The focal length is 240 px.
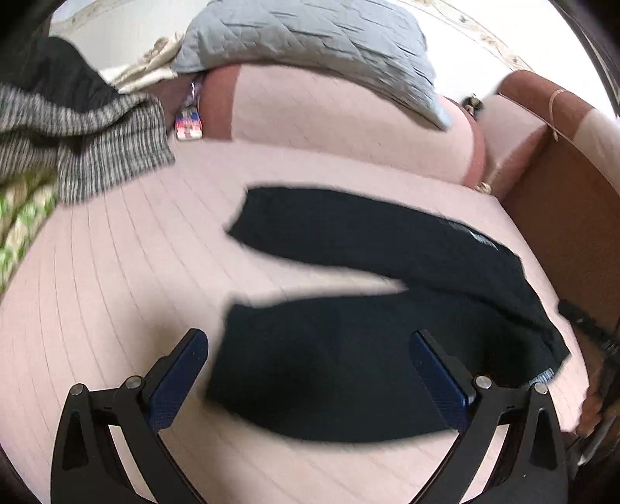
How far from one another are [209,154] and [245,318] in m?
0.353

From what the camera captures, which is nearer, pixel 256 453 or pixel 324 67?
pixel 256 453

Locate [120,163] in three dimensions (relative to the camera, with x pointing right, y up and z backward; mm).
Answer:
(-339, 174, -301)

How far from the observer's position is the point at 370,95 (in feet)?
1.428

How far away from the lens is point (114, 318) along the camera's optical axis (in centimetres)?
17.4

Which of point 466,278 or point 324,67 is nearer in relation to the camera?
point 466,278

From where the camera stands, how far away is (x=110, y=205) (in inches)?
10.48

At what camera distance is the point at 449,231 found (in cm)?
35.6

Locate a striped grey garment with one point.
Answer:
(78, 147)

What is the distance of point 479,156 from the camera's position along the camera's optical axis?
0.525m

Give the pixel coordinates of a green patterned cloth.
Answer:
[19, 221]

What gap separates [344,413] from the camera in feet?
0.552

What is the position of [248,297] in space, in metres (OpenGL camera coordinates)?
(-0.060, -0.036, -0.229)

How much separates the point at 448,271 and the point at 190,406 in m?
0.337

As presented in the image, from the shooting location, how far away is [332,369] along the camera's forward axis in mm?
192

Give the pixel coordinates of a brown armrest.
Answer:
[562,217]

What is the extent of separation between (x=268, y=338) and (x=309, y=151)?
1.406 ft

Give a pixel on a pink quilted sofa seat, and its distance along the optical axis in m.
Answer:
(116, 271), 0.206 m

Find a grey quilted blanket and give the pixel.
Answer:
(310, 43)

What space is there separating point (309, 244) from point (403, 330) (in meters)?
0.143

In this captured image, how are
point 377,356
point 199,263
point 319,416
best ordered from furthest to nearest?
point 199,263 > point 377,356 > point 319,416

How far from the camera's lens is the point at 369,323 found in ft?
0.752
